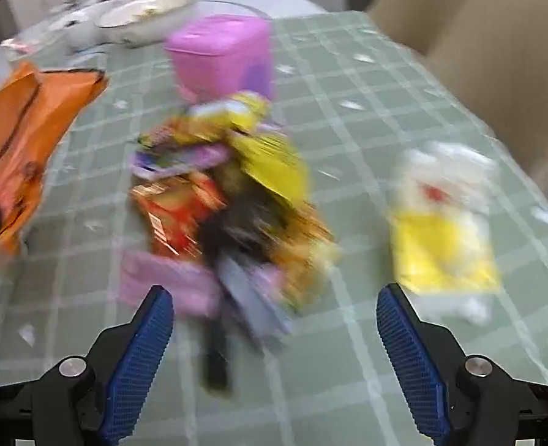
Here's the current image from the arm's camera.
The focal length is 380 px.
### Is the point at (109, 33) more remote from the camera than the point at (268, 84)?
Yes.

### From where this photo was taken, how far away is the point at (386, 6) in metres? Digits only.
1.142

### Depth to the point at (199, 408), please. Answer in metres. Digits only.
0.188

